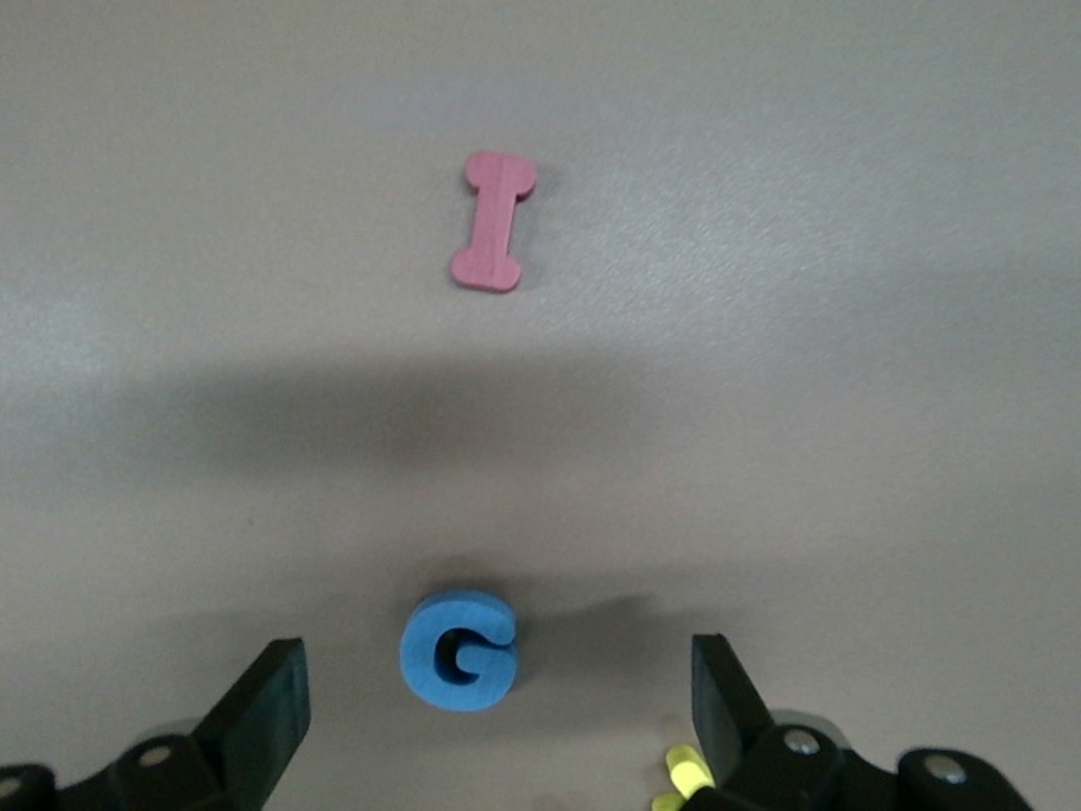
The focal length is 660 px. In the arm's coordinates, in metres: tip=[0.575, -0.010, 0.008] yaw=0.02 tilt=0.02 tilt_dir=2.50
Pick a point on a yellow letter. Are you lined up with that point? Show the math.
Yellow letter: at (681, 774)
Spot straight below the gripper: (502, 638)
Offset right in the picture ≈ 0.047 m
Offset up in the picture ≈ -0.040 m
Picture right, in the arm's axes = (cos(yaw), sin(yaw)) = (cos(0.02), sin(0.02)) = (1.000, 0.020)
Picture up, in the arm's axes = (-sin(yaw), cos(yaw)) = (-0.020, 1.000)
Move = offset right × picture right + offset up × picture up = 0.047 × (1.000, 0.020) + (-0.040) × (-0.020, 1.000) = (0.048, -0.039) m
Goal = tip + move = (0.575, -0.010) + (0.048, -0.039) = (0.623, -0.049) m
Length of the move = √(0.048² + (-0.039)²) = 0.062 m
Lined up (within 0.02 m)? 0.062 ≥ 0.02, so no
